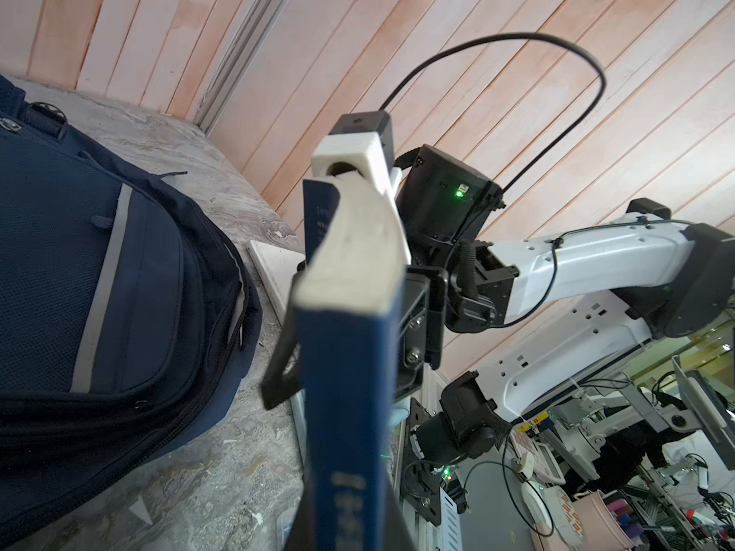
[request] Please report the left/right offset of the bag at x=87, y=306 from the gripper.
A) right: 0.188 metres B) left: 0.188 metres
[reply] B)
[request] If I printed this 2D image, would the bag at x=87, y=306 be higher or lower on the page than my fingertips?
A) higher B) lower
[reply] A)
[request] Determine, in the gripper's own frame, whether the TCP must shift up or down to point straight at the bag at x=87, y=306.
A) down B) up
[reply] A)
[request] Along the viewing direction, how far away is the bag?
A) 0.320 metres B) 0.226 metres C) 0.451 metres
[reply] B)
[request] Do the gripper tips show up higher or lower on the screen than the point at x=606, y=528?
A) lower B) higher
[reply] B)
